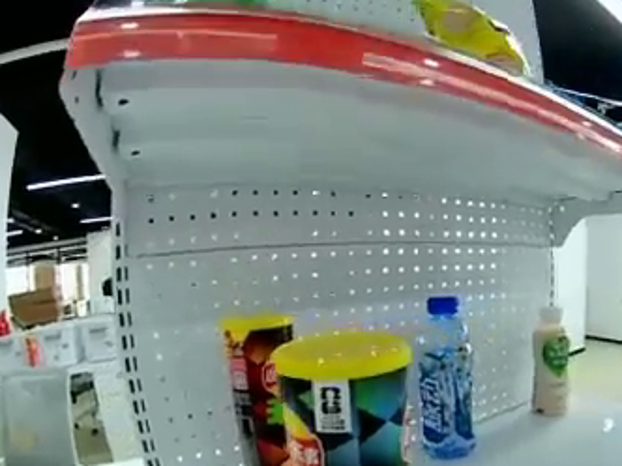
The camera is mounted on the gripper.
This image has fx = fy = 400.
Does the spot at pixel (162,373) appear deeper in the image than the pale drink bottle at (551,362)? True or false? False
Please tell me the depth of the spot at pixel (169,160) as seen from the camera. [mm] 348
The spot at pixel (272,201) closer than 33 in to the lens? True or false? True
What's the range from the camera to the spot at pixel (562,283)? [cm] 362.0
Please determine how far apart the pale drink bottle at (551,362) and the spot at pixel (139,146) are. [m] 0.595
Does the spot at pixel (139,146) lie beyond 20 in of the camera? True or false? False
